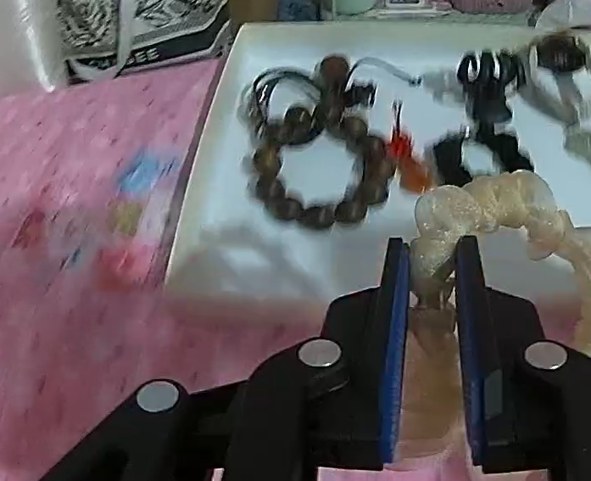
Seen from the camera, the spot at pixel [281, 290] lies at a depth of 30.6 centimeters.
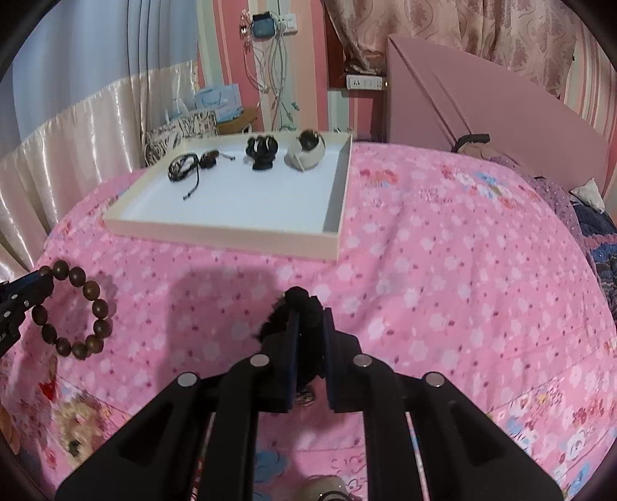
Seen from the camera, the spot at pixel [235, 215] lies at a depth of 26.6 centimeters.
